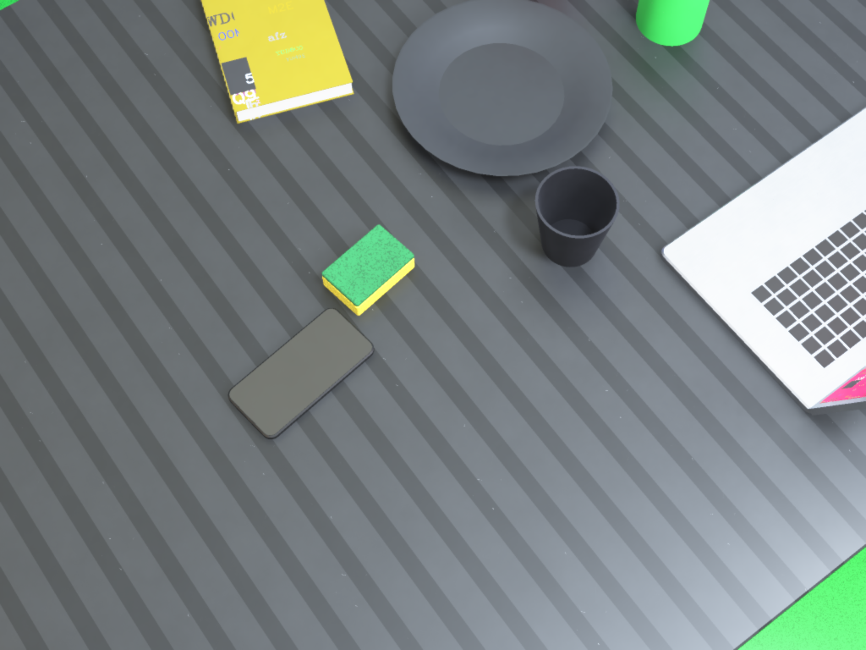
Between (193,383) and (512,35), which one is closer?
(193,383)

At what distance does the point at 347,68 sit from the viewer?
1459 mm

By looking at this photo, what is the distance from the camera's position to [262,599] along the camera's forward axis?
1.207 metres

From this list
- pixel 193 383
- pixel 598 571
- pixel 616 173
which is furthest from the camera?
pixel 616 173

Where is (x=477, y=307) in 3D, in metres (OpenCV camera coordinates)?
(0.048, -0.019, 1.347)

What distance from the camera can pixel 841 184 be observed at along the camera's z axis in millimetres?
1401

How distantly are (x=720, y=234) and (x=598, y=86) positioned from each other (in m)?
0.232

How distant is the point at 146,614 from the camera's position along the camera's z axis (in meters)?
1.201

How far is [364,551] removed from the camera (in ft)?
4.030

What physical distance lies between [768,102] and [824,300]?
0.268 m

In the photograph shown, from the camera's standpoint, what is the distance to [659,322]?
4.392 ft

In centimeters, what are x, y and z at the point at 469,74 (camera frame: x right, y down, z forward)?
(4.4, -29.7, 147.9)

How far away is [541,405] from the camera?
129.6cm

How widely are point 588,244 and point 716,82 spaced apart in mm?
317

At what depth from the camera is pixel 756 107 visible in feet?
4.798

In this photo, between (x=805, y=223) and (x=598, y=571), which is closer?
(x=598, y=571)

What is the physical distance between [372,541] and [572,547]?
19.7cm
